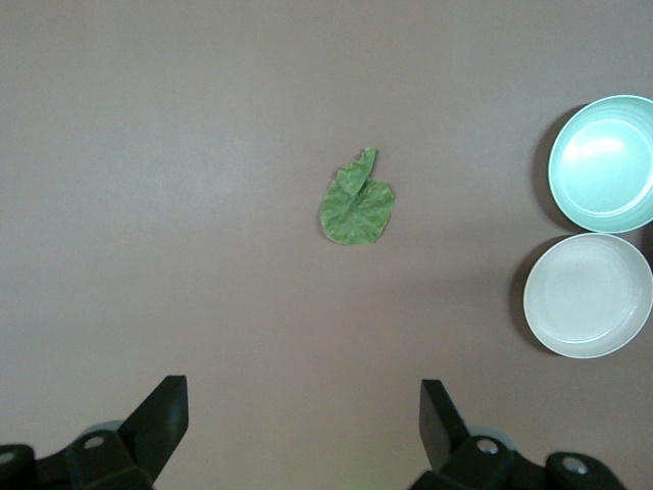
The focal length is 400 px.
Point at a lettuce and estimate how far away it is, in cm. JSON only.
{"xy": [356, 204], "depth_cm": 60.7}
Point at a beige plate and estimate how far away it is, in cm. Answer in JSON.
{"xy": [589, 296], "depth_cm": 61.7}
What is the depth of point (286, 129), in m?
0.596
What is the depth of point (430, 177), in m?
0.604
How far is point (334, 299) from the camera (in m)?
0.630
